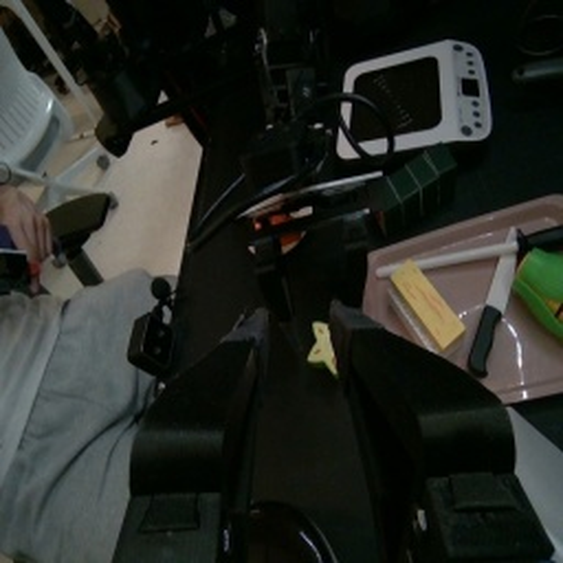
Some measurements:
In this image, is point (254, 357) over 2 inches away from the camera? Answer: Yes
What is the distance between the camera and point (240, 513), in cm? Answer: It's roughly 9.8 centimeters from the lens.
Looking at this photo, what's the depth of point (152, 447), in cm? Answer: Roughly 7.1 centimeters.
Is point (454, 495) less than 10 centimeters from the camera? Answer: Yes
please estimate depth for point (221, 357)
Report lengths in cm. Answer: The camera is 10.3 centimeters from point (221, 357).
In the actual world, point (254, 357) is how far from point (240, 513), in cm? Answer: About 3.4 centimeters.
